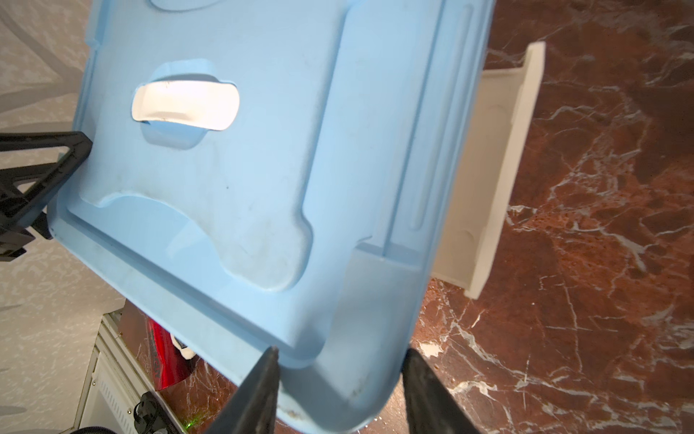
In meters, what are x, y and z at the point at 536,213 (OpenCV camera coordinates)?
(0.177, -0.005, 0.217)

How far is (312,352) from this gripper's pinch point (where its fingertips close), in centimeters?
1.2

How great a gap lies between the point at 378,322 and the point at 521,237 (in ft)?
0.672

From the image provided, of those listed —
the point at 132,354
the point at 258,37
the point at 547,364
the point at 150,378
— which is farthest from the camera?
the point at 132,354

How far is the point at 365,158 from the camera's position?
0.097m

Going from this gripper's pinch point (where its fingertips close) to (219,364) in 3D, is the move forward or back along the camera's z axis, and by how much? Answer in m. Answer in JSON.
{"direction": "forward", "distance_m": 0.017}

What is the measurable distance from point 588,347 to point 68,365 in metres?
0.888

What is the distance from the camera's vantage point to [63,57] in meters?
0.376

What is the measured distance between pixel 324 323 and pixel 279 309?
24 mm

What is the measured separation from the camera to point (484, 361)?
0.748ft

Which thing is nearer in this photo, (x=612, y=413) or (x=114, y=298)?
(x=612, y=413)

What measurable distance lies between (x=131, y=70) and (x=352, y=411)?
26.0 centimetres

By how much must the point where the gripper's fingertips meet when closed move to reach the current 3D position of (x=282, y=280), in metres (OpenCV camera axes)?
(-0.024, -0.024, 0.016)

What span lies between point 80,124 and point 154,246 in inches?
6.44

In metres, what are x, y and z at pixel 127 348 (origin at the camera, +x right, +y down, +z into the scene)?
(-0.434, 0.251, 0.504)

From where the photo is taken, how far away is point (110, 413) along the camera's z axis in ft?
1.679

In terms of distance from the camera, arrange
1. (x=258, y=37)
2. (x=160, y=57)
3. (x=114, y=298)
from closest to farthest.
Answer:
(x=258, y=37) → (x=160, y=57) → (x=114, y=298)

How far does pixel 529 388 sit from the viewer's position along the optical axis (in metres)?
0.213

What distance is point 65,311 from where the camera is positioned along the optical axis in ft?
1.628

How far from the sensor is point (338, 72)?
10.7 cm

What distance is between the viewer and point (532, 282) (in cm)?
21.6

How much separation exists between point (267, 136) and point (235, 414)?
4.14 inches

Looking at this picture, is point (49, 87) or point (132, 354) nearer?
point (49, 87)

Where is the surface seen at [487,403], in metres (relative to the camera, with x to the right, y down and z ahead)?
(0.139, 0.160, 0.225)

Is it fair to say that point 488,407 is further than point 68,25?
No

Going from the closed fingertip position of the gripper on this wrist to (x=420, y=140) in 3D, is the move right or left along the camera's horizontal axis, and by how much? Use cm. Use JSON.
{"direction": "right", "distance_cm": 3.0}

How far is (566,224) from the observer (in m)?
0.208
